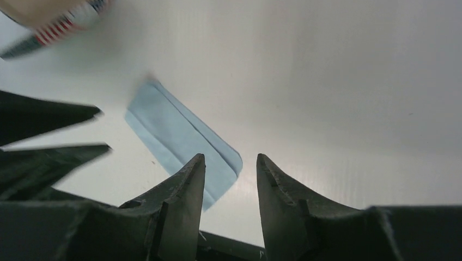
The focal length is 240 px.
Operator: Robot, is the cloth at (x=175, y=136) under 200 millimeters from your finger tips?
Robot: Yep.
